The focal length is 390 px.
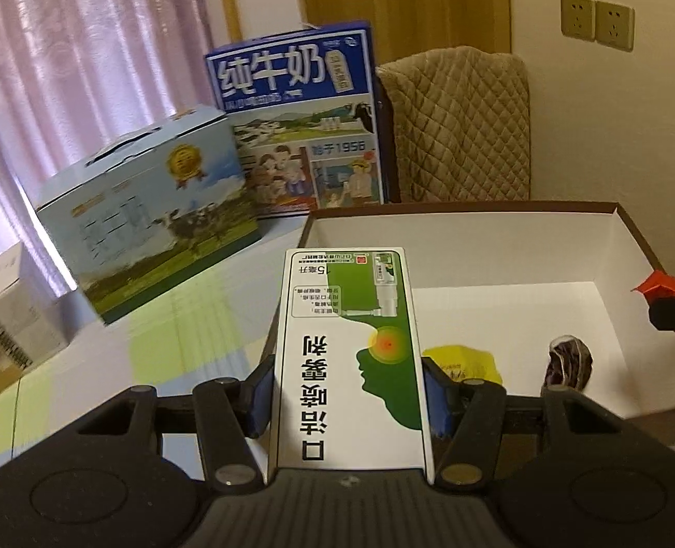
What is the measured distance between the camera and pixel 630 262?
31.4cm

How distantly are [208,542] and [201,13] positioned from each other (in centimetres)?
139.9

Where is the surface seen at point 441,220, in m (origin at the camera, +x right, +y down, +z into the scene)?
(0.106, -0.055, 0.383)

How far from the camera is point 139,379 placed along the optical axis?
407 mm

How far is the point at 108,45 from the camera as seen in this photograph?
3.133ft

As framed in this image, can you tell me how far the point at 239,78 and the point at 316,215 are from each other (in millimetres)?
238

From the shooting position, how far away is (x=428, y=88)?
2.064 feet

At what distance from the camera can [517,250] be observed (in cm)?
39.4

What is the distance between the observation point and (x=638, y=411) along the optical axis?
0.898 feet

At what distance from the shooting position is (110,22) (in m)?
0.908

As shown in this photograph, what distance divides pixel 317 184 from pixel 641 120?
637mm

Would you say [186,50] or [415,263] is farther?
[186,50]

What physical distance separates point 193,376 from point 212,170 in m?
0.259

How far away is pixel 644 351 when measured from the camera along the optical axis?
11.19 inches

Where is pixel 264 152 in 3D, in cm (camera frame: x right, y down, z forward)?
(-10.7, -17.6, 53.9)

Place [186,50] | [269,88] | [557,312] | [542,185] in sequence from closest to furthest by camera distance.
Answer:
[557,312] < [269,88] < [542,185] < [186,50]

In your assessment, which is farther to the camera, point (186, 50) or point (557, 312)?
point (186, 50)
